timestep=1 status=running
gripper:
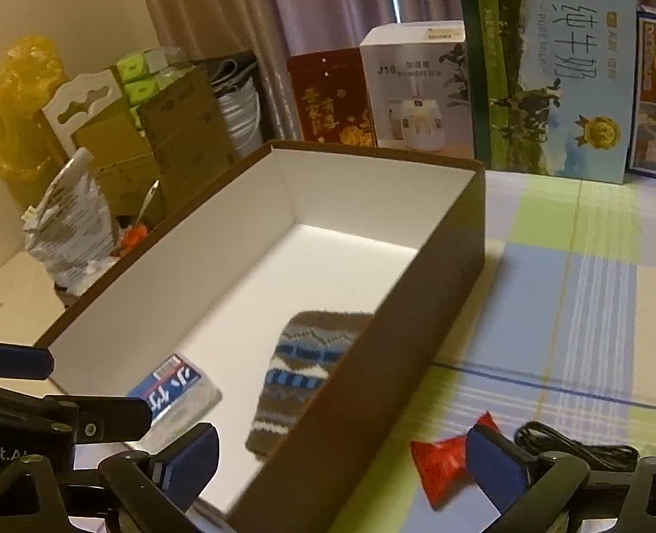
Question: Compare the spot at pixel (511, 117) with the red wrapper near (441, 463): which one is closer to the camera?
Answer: It looks like the red wrapper near (441, 463) is nearer.

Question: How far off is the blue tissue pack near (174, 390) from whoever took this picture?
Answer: Approximately 14.2 inches.

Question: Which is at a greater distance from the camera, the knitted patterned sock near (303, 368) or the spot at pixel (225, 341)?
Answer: It's the spot at pixel (225, 341).

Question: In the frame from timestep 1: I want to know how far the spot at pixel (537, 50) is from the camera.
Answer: Looks like 17.5 inches.

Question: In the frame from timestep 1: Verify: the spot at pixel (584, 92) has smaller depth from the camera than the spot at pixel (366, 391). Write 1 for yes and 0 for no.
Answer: 0

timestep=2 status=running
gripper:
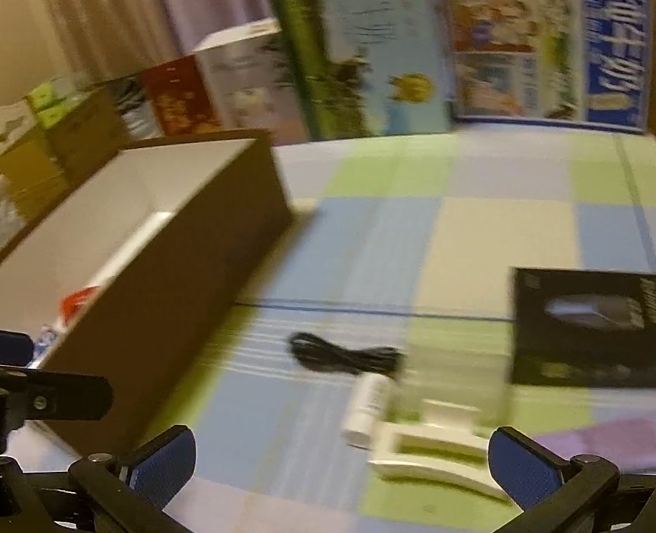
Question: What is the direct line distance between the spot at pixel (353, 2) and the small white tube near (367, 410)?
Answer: roughly 18.6 inches

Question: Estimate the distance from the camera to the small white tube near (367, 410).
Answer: About 11.4 inches from the camera.

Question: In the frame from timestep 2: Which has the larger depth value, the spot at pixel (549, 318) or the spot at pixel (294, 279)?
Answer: The spot at pixel (294, 279) is more distant.

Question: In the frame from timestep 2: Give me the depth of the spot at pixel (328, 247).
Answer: It's roughly 18.6 inches from the lens.

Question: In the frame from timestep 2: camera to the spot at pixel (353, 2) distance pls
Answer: Around 19.8 inches.

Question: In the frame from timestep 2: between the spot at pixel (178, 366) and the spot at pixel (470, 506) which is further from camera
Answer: The spot at pixel (178, 366), I'd say.

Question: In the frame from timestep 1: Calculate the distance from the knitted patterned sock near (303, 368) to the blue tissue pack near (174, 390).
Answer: 4.4 inches or so.

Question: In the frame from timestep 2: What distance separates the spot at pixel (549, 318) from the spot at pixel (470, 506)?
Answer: Approximately 5.3 inches.

